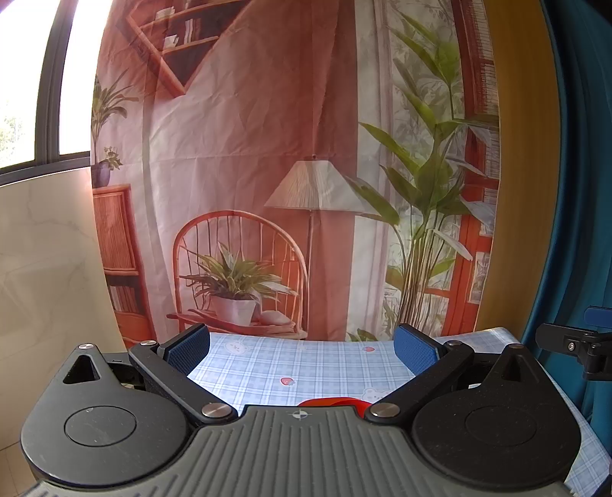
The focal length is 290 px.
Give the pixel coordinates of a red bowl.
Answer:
[334, 401]

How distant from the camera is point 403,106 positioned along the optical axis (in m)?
0.568

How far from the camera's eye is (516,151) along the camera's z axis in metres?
0.547

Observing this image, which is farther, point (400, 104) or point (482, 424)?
point (400, 104)

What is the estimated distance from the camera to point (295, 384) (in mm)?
540

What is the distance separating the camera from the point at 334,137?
2.026 ft

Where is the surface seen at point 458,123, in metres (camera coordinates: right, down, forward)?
(0.375, -0.316, 0.555)

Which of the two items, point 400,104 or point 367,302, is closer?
point 400,104

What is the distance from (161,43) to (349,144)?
0.622 m

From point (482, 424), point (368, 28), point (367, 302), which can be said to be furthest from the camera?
point (367, 302)

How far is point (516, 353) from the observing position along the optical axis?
0.282 feet

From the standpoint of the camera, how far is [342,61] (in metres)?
0.553

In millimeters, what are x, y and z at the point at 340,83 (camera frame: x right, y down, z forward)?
(94, -398, 573)

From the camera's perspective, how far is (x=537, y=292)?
653mm

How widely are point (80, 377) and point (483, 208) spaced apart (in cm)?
77.4

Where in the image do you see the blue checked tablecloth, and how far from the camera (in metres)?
(298, 363), 0.608 metres

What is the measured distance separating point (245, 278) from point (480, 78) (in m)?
0.818

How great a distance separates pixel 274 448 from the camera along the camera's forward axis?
0.157 ft

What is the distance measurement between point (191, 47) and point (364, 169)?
571 mm

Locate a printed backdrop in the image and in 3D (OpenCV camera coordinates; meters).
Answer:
(268, 172), at (-0.076, -0.200, 0.664)
